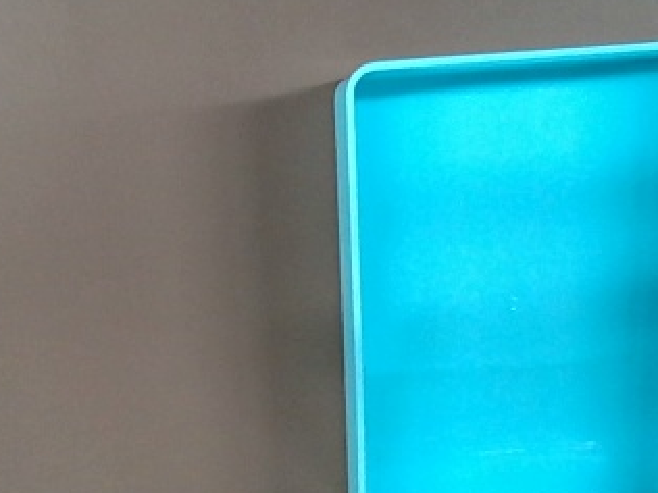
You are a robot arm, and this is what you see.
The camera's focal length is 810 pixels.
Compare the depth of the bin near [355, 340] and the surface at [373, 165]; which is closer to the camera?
the bin near [355, 340]

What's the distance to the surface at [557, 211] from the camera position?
0.541 m

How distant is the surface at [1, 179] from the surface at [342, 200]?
0.214 m

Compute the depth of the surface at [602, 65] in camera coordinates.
0.525 m

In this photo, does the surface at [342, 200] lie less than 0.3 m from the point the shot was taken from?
no

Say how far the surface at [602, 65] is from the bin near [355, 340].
0.236 m

